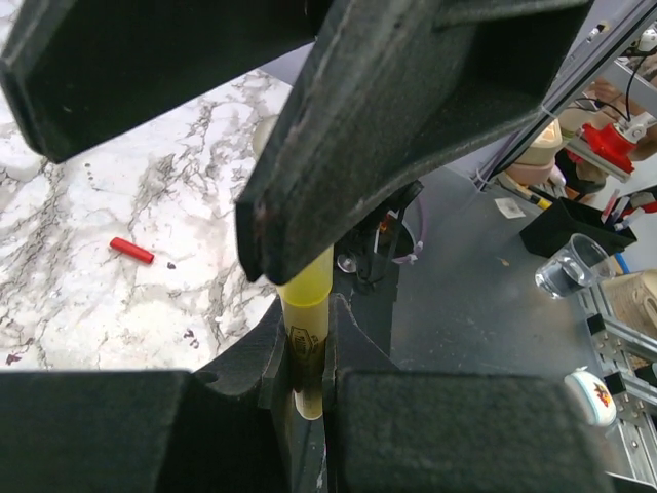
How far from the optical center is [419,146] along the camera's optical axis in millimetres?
67

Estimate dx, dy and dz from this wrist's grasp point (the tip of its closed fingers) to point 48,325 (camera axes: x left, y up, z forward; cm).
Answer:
(23.5, -4.4, 19.1)

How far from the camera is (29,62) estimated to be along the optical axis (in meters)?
0.049

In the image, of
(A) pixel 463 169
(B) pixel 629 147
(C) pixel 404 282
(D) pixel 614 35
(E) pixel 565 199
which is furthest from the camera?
(B) pixel 629 147

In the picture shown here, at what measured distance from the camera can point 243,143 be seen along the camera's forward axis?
1.914 feet

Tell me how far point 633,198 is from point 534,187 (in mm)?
192

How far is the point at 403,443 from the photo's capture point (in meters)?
0.031

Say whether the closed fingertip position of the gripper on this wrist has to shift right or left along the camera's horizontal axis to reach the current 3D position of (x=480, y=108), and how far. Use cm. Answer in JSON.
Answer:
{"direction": "right", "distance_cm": 3.8}

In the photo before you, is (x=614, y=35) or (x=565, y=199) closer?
(x=614, y=35)

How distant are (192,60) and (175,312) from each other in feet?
1.182

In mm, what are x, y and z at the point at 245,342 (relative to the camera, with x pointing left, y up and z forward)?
(21, -22, 96)

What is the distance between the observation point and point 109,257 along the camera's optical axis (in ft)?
1.303

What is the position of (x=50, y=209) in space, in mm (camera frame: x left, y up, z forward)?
(282, 43, 399)

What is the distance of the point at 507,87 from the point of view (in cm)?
9.0

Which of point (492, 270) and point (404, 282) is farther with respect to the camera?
point (492, 270)

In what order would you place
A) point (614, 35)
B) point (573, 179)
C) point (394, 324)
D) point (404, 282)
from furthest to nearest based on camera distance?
point (573, 179)
point (614, 35)
point (404, 282)
point (394, 324)

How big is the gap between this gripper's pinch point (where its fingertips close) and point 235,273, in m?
0.317

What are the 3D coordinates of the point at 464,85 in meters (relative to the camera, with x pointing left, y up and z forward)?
(-0.028, 0.035, 0.086)

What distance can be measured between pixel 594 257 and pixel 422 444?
2.528 feet

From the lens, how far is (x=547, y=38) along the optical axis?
0.082m

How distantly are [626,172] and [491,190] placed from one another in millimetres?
745

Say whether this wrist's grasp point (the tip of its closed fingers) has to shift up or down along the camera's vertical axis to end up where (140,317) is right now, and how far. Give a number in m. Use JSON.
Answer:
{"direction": "down", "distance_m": 0.044}

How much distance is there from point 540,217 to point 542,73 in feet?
2.388

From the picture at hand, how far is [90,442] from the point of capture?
31 millimetres

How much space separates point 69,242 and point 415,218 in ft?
1.565

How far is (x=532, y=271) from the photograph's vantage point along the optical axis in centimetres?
71.9

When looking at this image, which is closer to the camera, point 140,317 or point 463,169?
point 140,317
